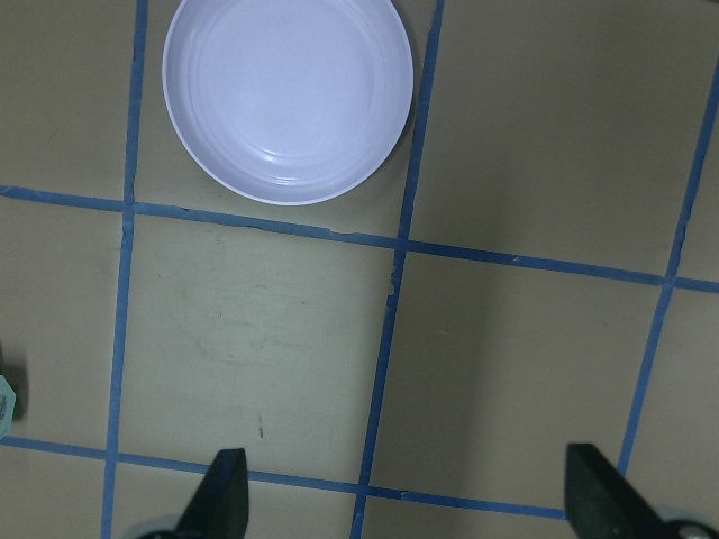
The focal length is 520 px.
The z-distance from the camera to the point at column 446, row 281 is 0.470 meters.
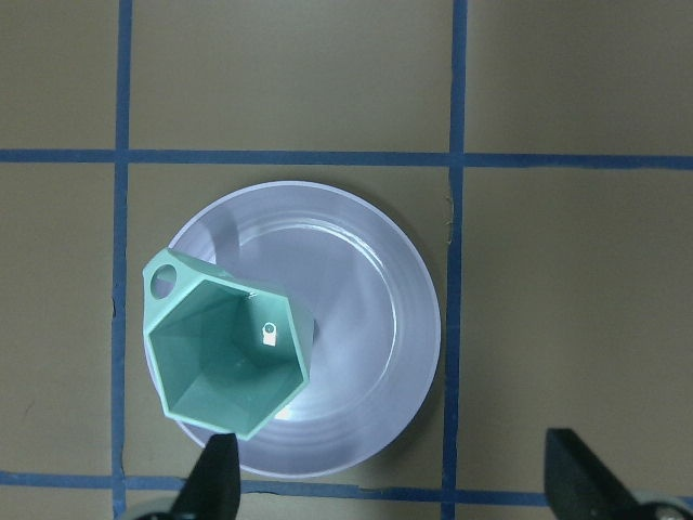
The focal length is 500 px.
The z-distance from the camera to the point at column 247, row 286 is 0.256 meters.
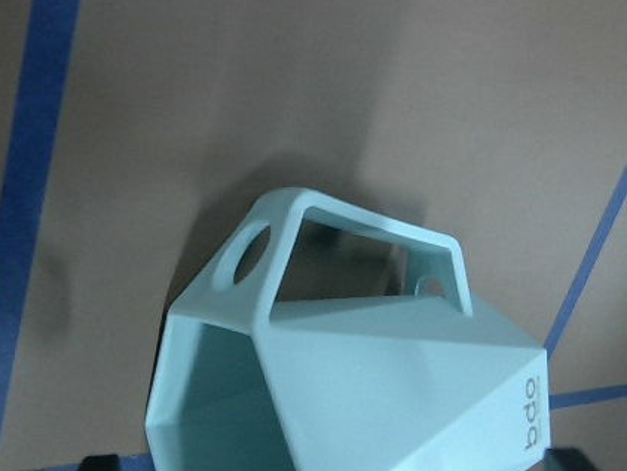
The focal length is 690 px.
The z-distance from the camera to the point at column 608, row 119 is 0.273 meters.
